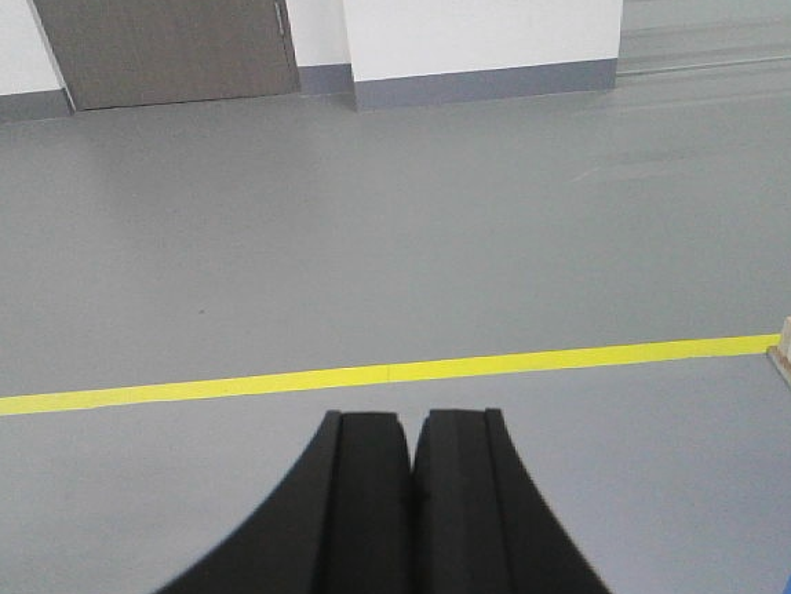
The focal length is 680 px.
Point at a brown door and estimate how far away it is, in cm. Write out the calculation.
Pixel: (161, 39)
Endpoints: (51, 46), (292, 46)
Size in the image = 292 − 51 = 241 px
Real size ≈ 98.1 cm
Distance from the camera = focal length × real size ÷ size in the image = 680 × 98.1 ÷ 241 = 276.8 cm
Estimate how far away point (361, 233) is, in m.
1.932
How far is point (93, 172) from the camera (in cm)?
245.9
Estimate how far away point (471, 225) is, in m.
1.902
